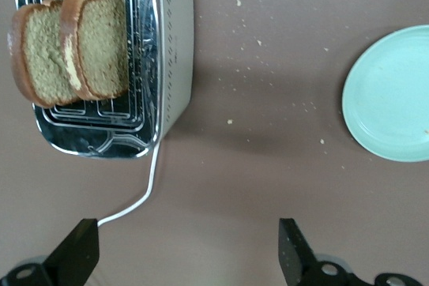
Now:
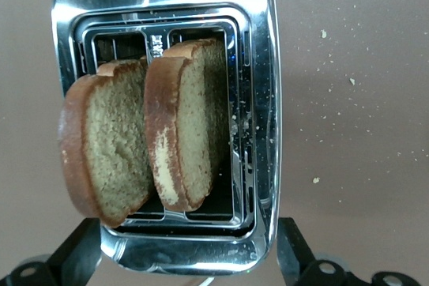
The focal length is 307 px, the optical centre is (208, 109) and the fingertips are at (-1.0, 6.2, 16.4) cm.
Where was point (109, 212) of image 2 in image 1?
[41, 95]
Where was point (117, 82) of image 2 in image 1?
[53, 11]
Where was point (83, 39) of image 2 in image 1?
out of view
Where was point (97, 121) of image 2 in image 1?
[34, 32]
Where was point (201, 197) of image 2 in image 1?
[105, 94]
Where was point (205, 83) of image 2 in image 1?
[114, 19]
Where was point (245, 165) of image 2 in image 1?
[137, 77]
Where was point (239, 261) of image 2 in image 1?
[134, 146]
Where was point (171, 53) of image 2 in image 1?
out of view
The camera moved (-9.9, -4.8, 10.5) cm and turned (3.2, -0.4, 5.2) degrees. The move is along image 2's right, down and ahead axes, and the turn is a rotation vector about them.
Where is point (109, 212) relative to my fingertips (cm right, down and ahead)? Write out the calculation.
In image 1: (41, 95)
Lens distortion: small
With the camera's turn undone = (41, 95) rotated by (-3.2, 0.4, -5.2) degrees = (44, 127)
Disparity in y = 127 − 212 = -85 px
Pixels from centre = 127 − 109 = 18 px
Depth = (focal length × move down − pixels from centre × move ahead) / disparity = (307 × (-4.8) − 18 × 10.5) / (-85) = (-1473.6 − 189) / (-85) = -1662.6 / (-85) = 19.6 cm
Right of the camera = (x − centre x) × depth / focal length = (109 − 208) × 19.6 / 307 = -6.3 cm
Down from the camera = (y − centre y) × depth / focal length = (212 − 109) × 19.6 / 307 = 6.6 cm
Offset = (right, down, depth) − fingertips = (-6.3, 6.6, 19.6) − (-1.0, 6.2, 16.4) = (-5.3, 0.4, 3.2) cm
Would closing now pinch that exact spot? no
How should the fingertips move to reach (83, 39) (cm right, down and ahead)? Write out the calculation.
In image 1: out of view, so can't triangulate
Depth by eye ≈ 20.3 cm
Right of the camera = (x − centre x) × depth / focal length = (83 − 208) × 20.3 / 307 = -8.3 cm
Down from the camera = (y − centre y) × depth / focal length = (39 − 109) × 20.3 / 307 = -4.6 cm
Offset = (right, down, depth) − fingertips = (-8.3, -4.6, 20.3) − (-1.0, 6.2, 16.4) = (-7.3, -10.8, 3.9) cm
Would closing now pinch that exact spot? no
